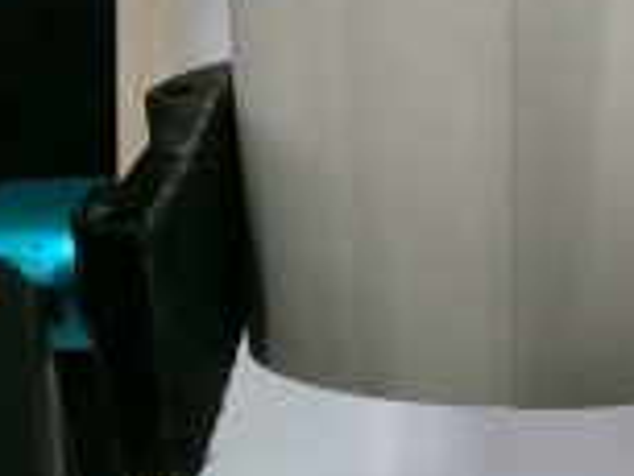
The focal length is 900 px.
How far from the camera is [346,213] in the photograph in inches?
2.80

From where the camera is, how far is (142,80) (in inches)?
8.67

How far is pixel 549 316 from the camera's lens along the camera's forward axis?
6.7cm

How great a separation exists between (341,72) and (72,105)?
325 millimetres

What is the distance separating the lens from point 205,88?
0.086 metres

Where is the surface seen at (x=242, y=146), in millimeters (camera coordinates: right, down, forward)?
(-6, -8, 82)

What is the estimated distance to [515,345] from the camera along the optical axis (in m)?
0.067

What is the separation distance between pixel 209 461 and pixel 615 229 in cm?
16.3

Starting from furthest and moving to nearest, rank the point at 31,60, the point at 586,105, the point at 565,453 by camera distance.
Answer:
the point at 31,60, the point at 565,453, the point at 586,105

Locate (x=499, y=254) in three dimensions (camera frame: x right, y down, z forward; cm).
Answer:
(1.4, 0.1, 6.7)

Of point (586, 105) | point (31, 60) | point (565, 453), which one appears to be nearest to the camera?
point (586, 105)

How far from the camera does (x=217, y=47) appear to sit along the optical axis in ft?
0.719

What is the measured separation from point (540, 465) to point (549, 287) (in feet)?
0.492

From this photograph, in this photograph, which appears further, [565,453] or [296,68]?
[565,453]

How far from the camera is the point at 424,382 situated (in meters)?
0.069

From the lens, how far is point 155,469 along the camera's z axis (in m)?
0.073

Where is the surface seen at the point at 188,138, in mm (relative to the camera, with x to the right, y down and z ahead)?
(-10, -8, 76)

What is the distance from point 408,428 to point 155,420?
5.68 inches

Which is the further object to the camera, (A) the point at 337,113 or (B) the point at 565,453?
(B) the point at 565,453

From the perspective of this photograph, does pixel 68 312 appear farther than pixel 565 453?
No

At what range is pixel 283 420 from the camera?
21.2 centimetres

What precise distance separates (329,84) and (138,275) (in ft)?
0.066
